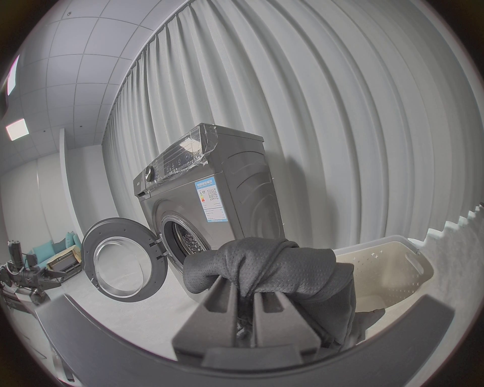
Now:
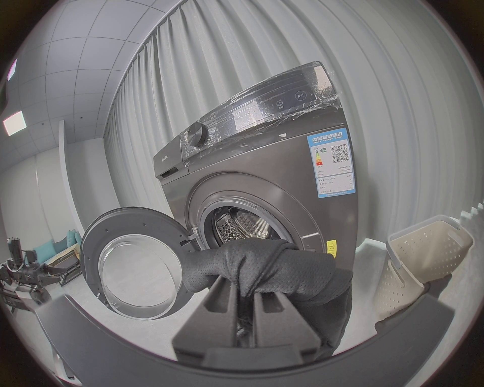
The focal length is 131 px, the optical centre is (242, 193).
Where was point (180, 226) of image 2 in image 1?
[150, 232]
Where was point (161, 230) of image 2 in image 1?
[136, 234]
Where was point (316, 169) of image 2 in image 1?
[202, 204]
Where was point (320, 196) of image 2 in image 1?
[208, 221]
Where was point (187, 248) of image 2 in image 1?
[155, 248]
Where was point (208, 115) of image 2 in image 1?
[155, 161]
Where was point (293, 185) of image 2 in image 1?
[195, 212]
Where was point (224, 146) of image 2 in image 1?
[163, 183]
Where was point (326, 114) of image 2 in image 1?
[202, 168]
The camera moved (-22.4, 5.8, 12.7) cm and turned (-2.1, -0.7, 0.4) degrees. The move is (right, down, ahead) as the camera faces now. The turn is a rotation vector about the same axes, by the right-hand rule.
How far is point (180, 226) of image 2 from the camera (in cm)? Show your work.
Match in image 1: (150, 232)
Lens distortion: too large to triangulate
Estimated depth ~ 43.6 cm
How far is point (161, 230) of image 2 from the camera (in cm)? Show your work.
Match in image 1: (136, 234)
Lens distortion: too large to triangulate
Estimated depth ~ 38.5 cm
